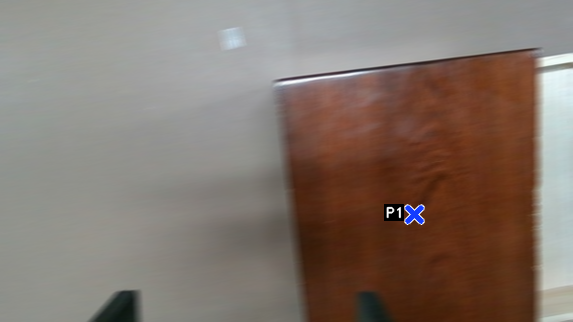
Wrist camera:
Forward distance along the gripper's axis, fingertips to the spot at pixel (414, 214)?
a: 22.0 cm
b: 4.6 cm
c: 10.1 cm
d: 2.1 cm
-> a
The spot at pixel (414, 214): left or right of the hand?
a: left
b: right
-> b
